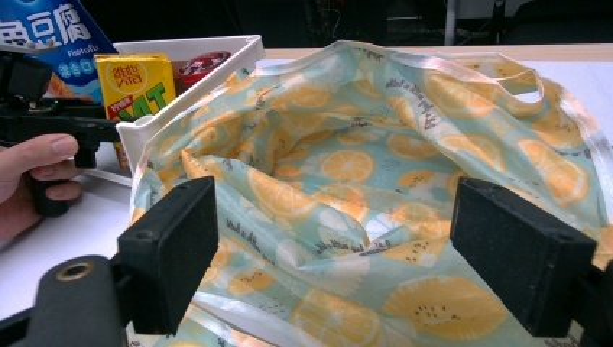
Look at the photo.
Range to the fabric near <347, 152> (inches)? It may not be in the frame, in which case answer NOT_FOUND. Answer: Approximately 11.9 inches
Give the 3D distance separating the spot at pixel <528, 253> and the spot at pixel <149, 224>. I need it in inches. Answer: Approximately 3.3 inches
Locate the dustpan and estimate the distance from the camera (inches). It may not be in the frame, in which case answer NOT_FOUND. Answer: NOT_FOUND
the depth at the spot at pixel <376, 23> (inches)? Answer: Approximately 65.0 inches
